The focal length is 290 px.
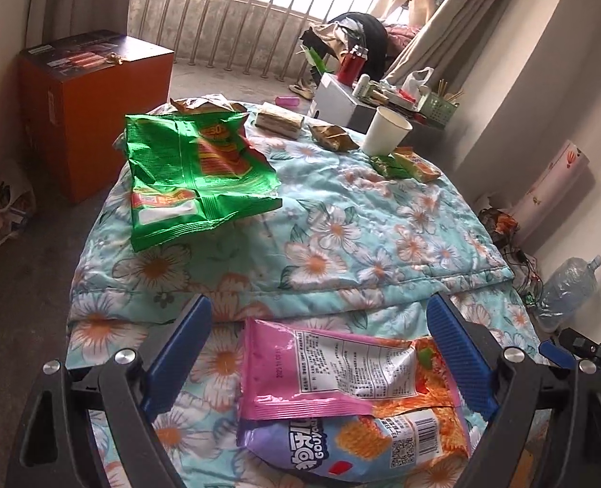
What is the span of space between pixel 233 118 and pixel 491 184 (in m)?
1.772

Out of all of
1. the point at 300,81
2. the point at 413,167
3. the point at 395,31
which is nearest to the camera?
the point at 413,167

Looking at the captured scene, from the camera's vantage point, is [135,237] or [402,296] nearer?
[135,237]

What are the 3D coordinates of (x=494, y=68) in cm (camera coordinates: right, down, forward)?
(97.7, -87.5, 104.3)

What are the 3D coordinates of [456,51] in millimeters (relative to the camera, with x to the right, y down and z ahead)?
(826, -1015, 1152)

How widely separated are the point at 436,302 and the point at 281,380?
0.139 metres

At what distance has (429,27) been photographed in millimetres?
1049

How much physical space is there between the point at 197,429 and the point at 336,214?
27.8cm

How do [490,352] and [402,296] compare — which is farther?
[402,296]

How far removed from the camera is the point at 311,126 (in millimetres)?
473

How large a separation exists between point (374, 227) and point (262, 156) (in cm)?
16.9

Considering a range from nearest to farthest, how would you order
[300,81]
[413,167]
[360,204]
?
1. [360,204]
2. [413,167]
3. [300,81]

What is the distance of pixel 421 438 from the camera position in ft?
0.607

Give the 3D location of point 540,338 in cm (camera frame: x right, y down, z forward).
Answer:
(124.9, 54.2, 111.0)

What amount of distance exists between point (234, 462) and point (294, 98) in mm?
1998

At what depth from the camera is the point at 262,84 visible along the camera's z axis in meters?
1.955

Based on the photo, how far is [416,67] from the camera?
4.045ft

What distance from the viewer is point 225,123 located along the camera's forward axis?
13.99 inches

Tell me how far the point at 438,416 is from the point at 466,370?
18.7cm

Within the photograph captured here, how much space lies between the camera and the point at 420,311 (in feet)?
1.034

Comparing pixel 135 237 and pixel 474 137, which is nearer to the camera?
pixel 135 237

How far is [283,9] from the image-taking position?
168.2 centimetres

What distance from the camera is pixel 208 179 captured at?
0.318 metres
